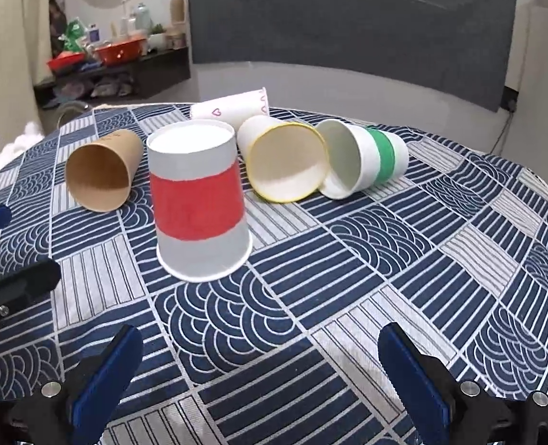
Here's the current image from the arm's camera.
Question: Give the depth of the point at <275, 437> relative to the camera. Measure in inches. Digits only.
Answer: 4.6

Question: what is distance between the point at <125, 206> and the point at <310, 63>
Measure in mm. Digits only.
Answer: 887

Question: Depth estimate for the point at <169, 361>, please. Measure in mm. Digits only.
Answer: 146

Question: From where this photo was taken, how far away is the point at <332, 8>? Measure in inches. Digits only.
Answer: 30.2

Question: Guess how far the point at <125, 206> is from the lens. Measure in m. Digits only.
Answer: 0.259

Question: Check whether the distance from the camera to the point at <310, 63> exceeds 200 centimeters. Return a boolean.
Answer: False

